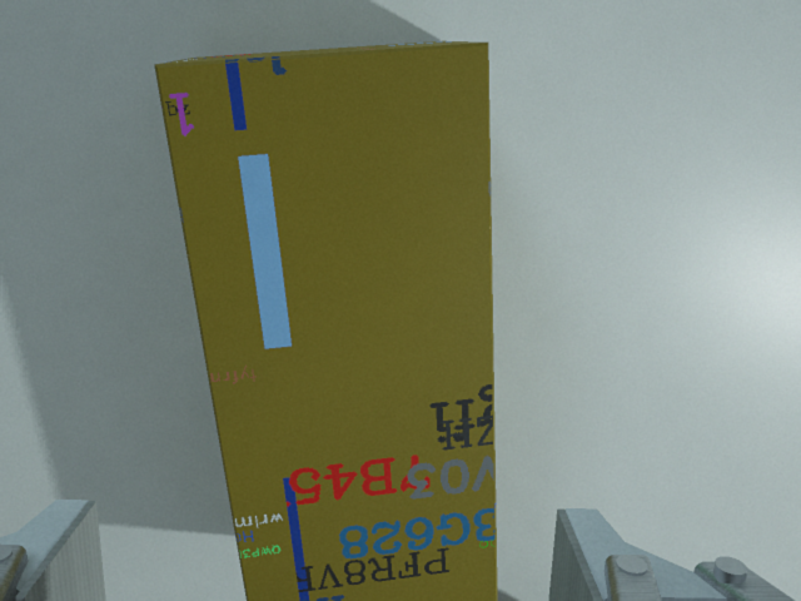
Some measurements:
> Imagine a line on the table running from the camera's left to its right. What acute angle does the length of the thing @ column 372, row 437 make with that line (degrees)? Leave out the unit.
87
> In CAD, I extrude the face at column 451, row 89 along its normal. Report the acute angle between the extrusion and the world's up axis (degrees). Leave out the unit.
0
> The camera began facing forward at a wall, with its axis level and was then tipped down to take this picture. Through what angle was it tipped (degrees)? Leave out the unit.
69
